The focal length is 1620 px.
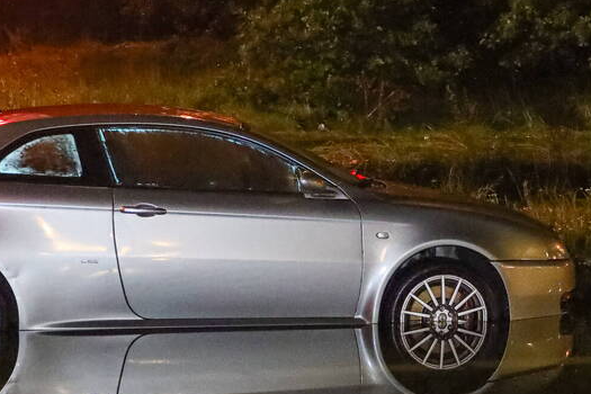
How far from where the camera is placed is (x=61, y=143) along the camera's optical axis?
29.7 feet

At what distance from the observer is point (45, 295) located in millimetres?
8806

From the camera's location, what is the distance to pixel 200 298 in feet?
29.4

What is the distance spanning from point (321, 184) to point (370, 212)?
12.7 inches

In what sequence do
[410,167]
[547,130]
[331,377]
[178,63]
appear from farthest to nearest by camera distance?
[178,63], [547,130], [410,167], [331,377]

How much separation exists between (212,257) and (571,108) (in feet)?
60.4

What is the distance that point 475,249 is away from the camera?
921 cm

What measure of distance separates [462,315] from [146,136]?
208 cm

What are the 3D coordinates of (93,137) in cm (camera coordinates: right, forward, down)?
(-113, 908, -33)

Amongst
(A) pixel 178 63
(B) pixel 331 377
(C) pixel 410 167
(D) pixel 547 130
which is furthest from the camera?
(A) pixel 178 63

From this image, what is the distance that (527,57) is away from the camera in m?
25.0

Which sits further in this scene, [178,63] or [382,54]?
[178,63]

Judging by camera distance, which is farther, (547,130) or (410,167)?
(547,130)

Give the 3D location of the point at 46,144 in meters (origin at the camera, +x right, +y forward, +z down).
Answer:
(-1.39, 9.05, -0.29)

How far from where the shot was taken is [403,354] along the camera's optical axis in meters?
8.91

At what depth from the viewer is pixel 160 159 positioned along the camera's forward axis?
928 centimetres

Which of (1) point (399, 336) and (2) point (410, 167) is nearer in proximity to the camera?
(1) point (399, 336)

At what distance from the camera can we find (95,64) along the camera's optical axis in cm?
3018

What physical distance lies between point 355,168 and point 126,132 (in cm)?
166

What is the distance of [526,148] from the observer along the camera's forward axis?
74.0 feet

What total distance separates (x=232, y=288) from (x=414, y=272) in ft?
3.42

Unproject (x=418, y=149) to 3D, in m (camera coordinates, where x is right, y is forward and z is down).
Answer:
(1.69, 22.33, -0.66)

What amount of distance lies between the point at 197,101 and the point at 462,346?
17.5 m
